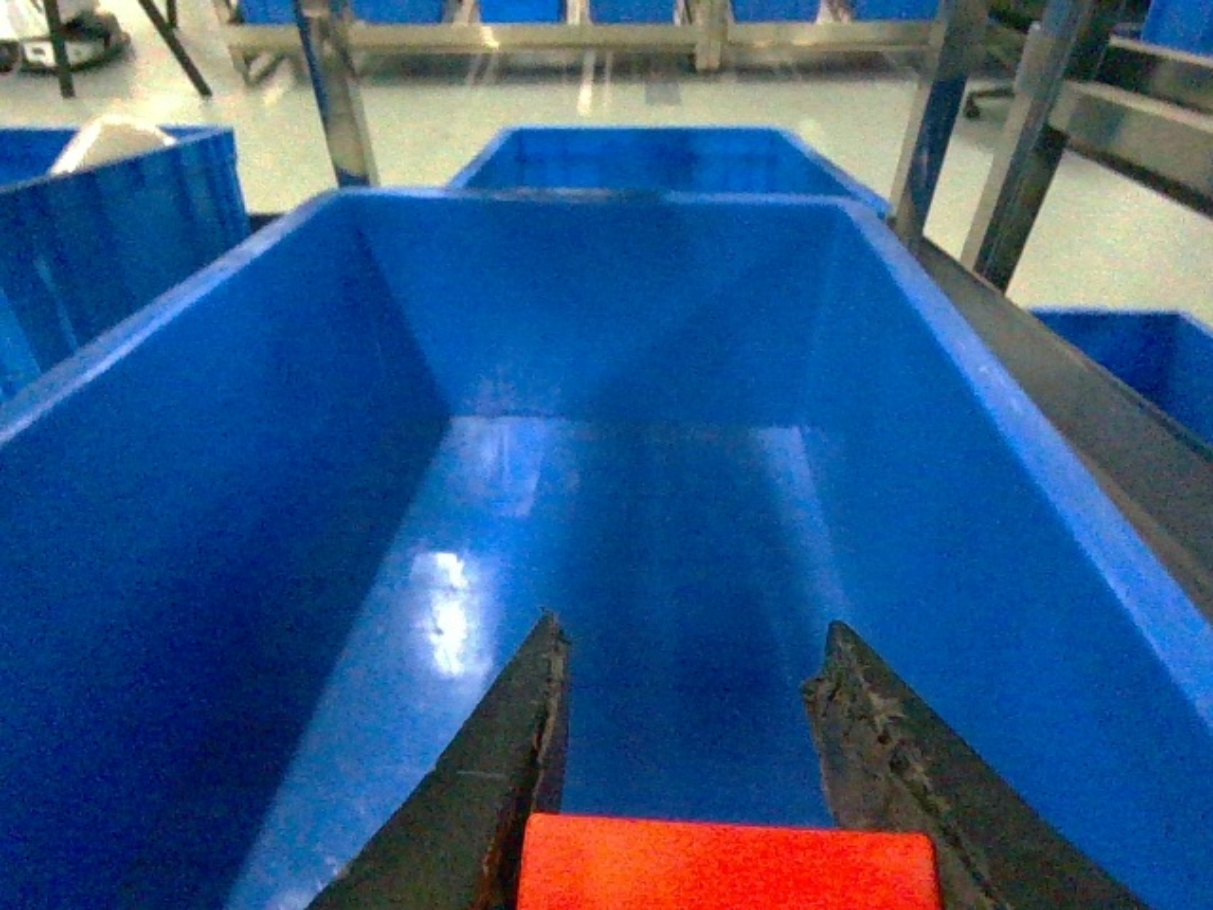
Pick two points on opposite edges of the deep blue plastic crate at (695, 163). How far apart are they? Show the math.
True size ≈ 34.7 cm
Endpoints: (484, 150), (841, 172)
Apparent size = sqrt((841 - 484)^2 + (172 - 150)^2) = 358 px
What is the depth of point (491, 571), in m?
0.446
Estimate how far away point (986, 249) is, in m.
0.890
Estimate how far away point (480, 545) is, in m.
0.466
